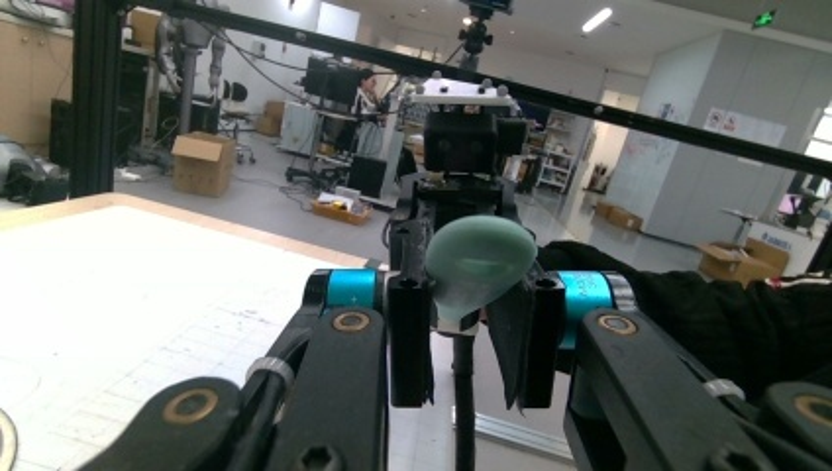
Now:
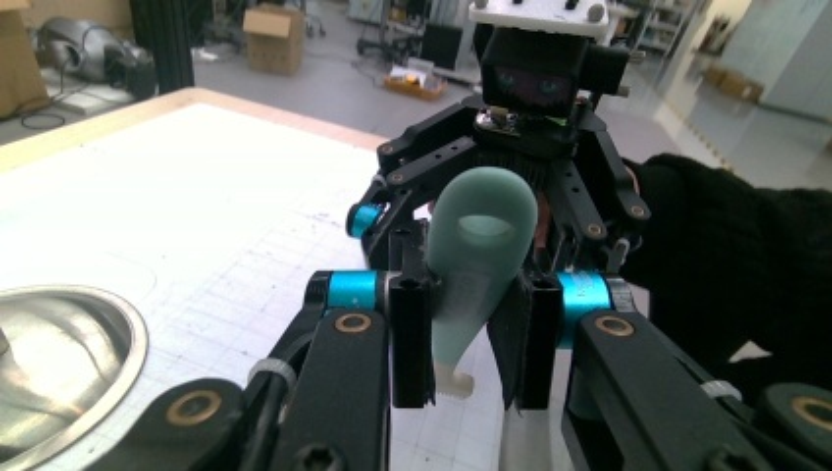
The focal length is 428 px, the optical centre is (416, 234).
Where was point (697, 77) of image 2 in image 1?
[590, 210]
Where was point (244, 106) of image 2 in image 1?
[170, 211]
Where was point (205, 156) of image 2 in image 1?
[121, 253]
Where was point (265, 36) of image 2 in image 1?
[195, 159]
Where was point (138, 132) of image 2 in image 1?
[44, 229]
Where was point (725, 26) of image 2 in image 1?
[604, 171]
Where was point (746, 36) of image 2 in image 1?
[621, 179]
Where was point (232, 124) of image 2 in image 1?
[155, 226]
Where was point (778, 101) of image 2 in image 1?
[655, 230]
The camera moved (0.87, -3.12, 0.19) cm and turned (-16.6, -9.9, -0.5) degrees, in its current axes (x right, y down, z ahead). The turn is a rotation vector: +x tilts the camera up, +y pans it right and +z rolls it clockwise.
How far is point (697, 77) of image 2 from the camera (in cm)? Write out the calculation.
In image 1: (590, 210)
Lens distortion: small
Corrected for the turn = (590, 210) rotated by (16.6, 9.9, 0.5) degrees = (700, 73)
Parallax in y = 73 - 77 = -4 px, too small to triangulate
Depth by eye ≈ 444.9 cm
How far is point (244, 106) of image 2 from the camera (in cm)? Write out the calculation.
In image 1: (170, 211)
Lens distortion: small
Corrected for the turn = (170, 211) rotated by (16.6, 9.9, 0.5) degrees = (251, 86)
Parallax in y = 86 - 106 = -20 px
Pixels from centre = 86 - 234 = -148 px
Depth = (focal length * move down - pixels from centre * move ahead) / parallax = (428 * (-3.12) - (-148) * 0.19) / (-20) = (-1335.36 - (-28.12)) / (-20) = -1307.24 / (-20) = 65.4 cm
